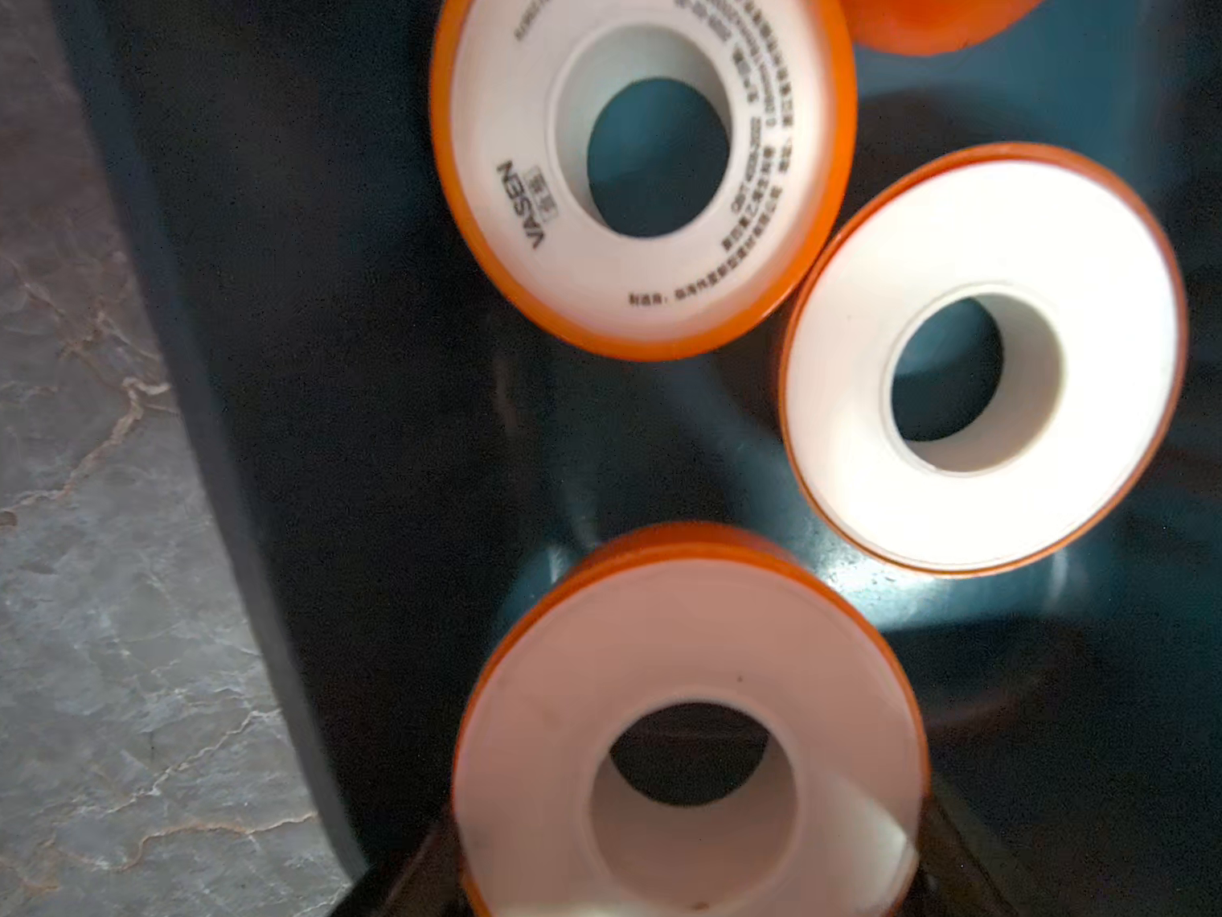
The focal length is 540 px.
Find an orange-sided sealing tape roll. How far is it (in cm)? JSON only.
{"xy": [529, 65], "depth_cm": 9.0}
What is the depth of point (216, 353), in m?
0.066
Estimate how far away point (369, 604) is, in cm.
9.1
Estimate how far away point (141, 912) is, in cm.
18.7
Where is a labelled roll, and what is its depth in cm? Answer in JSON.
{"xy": [1016, 229], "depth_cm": 8.9}
